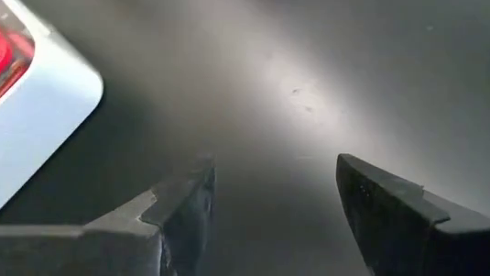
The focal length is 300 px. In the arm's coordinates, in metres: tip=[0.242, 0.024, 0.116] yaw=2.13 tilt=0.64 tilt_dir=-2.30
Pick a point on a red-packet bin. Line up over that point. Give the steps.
Red-packet bin: at (8, 121)
Going straight down, the gripper lands at: (295, 179)
Error right in the image ≈ -0.184 m
Error up in the image ≈ 0.034 m
Image right, in the arm's axes = (cos(yaw), sin(yaw)) = (cos(2.13), sin(2.13)) = (-0.531, 0.848)
Image up, in the arm's axes = (-sin(yaw), cos(yaw)) = (-0.848, -0.531)
Move = error right × image right + error up × image up = -0.184 × (-0.531, 0.848) + 0.034 × (-0.848, -0.531) = (0.069, -0.174) m
New position = tip + move = (0.242, 0.024) + (0.069, -0.174) = (0.311, -0.150) m
Distance to move = √(0.069² + (-0.174)²) = 0.187 m
Lined up already (within 0.02 m)? 0.187 ≥ 0.02, so no
